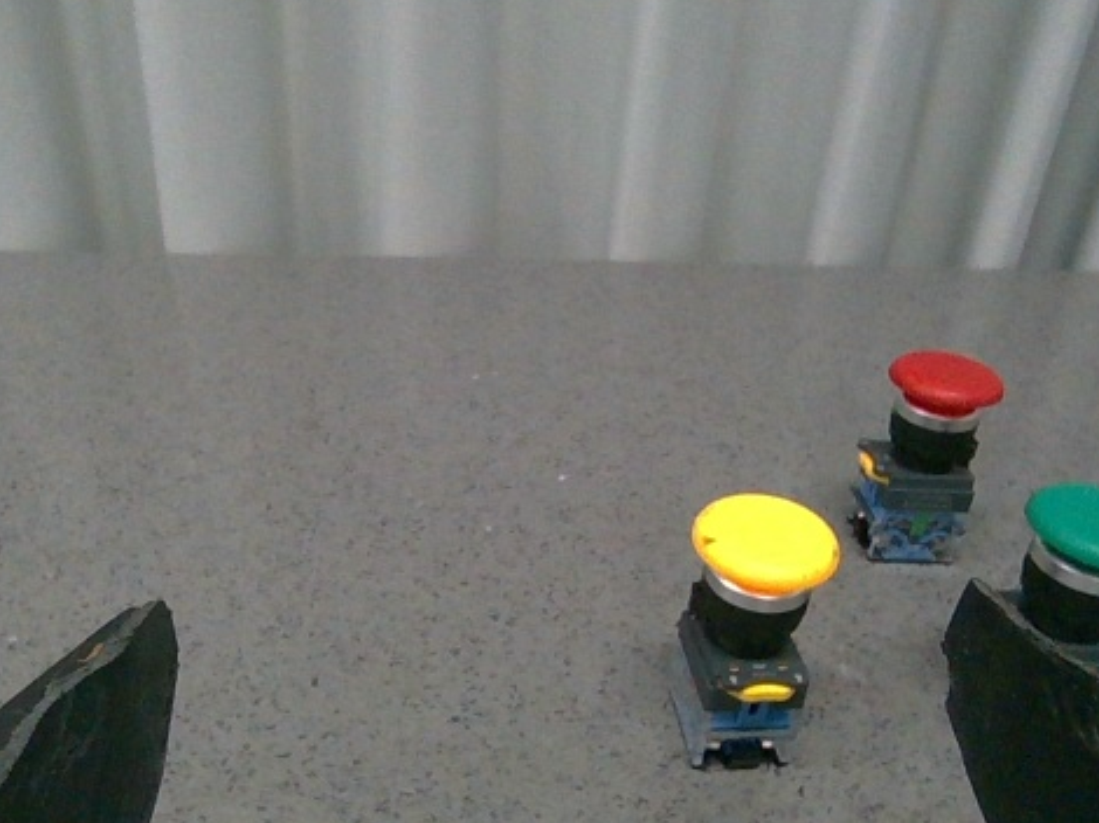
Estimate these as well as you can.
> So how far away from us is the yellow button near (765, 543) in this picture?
Approx. 24.9 cm
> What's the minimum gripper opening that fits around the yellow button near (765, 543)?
Approx. 3.8 cm
